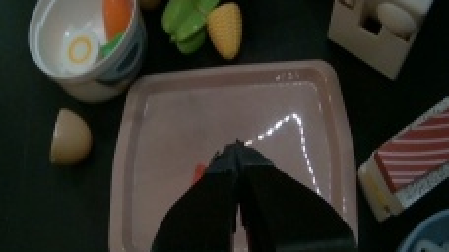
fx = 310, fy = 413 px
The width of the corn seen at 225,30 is 34 millimeters.
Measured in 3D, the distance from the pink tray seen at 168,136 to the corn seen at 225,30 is 98 millimeters.
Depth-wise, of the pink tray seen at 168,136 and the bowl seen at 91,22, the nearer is the pink tray.
